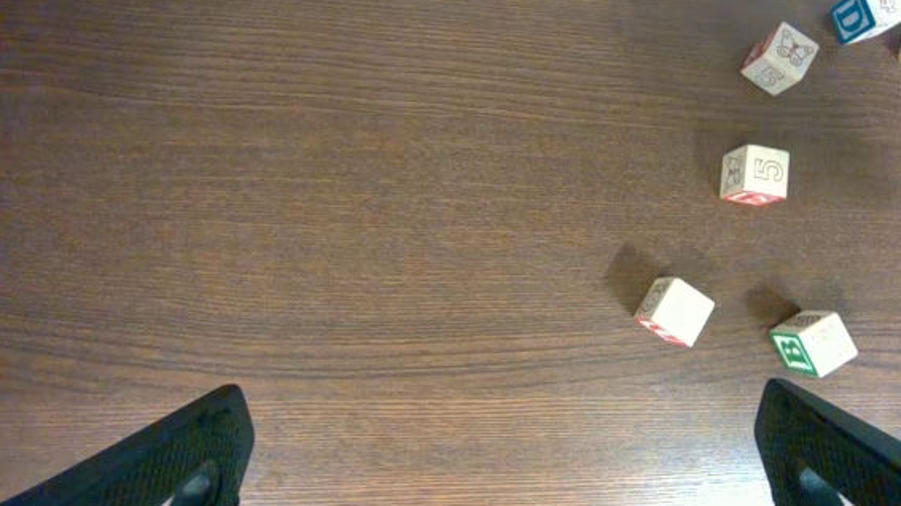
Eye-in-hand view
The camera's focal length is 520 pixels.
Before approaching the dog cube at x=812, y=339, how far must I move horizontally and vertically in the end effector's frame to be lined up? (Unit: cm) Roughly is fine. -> 19 cm right, 13 cm down
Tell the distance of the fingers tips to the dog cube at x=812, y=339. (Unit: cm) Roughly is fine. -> 29 cm
